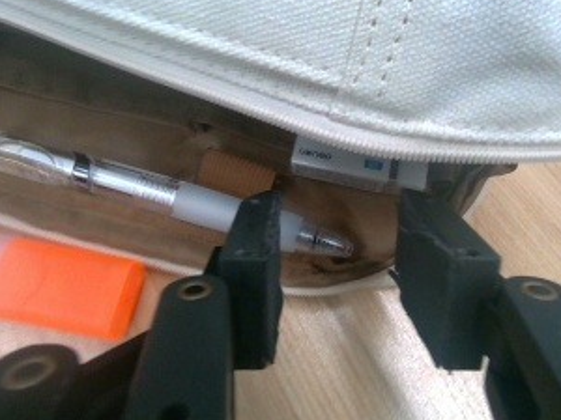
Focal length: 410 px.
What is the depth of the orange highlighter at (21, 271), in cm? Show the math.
Actual span ~ 2.3 cm
Endpoints: (12, 319), (28, 240)
Span in pixels = sqrt((28 - 12)**2 + (319 - 240)**2) = 81 px
Distance = focal length * actual span / span in pixels = 410 * 2.3 / 81 = 11.6 cm
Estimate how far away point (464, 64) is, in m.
0.076
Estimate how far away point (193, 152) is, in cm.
14.4
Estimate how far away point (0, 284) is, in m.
0.119
